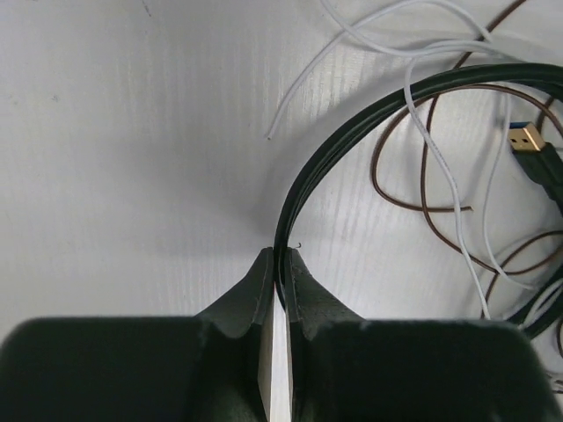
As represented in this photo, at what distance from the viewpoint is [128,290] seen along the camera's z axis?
0.17 meters

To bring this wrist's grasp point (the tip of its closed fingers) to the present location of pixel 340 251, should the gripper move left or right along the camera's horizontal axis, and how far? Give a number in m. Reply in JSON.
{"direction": "right", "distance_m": 0.028}

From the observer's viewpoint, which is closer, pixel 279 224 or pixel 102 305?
pixel 279 224

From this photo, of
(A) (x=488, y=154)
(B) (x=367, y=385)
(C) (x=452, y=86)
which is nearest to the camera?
(B) (x=367, y=385)

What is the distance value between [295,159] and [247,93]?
0.105 feet

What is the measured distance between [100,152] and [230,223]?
0.198ft

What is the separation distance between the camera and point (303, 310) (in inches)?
3.21

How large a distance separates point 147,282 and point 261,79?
10.6 centimetres

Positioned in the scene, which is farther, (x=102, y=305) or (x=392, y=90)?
(x=102, y=305)

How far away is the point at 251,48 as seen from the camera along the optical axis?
12.6cm

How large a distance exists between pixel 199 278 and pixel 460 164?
0.13 meters

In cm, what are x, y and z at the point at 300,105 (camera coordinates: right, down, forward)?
(0.7, -4.3, 13.5)

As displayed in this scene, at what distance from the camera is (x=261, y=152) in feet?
0.46

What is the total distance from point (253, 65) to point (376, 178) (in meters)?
0.07

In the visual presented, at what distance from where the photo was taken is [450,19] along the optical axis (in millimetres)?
125

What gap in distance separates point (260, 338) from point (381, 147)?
0.10 metres

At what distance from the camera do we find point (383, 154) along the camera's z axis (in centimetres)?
14.4

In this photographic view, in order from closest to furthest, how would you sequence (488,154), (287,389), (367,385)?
(367,385) → (488,154) → (287,389)

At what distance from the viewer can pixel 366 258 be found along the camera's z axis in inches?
6.42

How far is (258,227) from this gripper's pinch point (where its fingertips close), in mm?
16

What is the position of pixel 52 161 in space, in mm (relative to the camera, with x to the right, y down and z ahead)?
(-94, -22, 139)

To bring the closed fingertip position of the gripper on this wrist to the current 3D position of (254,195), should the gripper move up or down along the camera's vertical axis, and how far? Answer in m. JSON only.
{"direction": "up", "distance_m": 0.026}

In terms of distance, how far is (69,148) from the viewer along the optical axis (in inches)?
5.42

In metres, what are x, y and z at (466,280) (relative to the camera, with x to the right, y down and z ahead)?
(0.091, 0.032, 0.171)

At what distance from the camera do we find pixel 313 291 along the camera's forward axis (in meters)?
0.10

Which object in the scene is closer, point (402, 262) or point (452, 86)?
point (452, 86)

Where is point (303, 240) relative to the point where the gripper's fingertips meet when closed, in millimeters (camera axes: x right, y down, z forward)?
(11, -6, 9)
